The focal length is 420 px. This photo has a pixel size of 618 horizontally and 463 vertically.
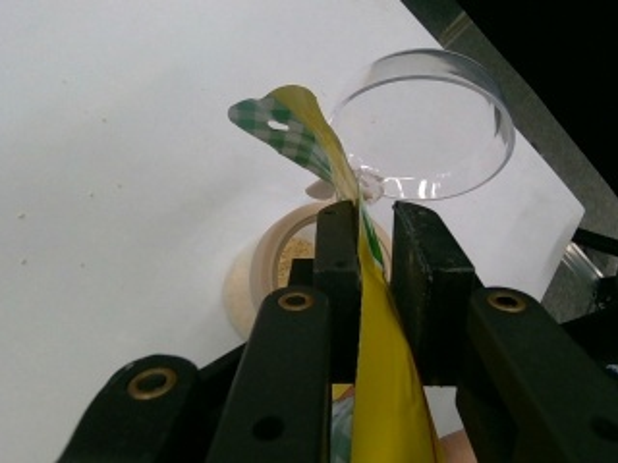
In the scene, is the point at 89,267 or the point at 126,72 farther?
the point at 126,72

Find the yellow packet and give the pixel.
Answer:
(385, 384)

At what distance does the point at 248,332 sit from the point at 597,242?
138.3 cm

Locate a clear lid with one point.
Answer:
(423, 120)

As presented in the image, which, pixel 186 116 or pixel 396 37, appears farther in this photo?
pixel 396 37

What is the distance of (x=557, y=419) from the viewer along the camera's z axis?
49mm

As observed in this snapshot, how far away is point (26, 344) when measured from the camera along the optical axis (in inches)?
9.31

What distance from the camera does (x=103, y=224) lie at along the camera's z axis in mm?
264

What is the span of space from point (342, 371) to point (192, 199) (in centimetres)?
22.4

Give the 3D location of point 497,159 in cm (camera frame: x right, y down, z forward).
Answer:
(8.4, -3.2, 18.2)

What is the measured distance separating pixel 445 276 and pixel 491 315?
0.011m

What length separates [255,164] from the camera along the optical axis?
0.309 metres

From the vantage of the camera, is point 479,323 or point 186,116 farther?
point 186,116

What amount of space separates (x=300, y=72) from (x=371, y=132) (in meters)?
0.170

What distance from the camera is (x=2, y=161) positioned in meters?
0.252

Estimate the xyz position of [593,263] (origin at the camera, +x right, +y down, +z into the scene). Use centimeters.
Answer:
(101.6, 11.4, 143.1)

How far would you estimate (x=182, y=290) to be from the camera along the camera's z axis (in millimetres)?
272

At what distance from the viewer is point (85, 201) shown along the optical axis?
0.263 m

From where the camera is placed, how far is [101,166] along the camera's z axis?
0.270 metres

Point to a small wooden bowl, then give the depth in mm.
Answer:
[255, 280], 202 mm
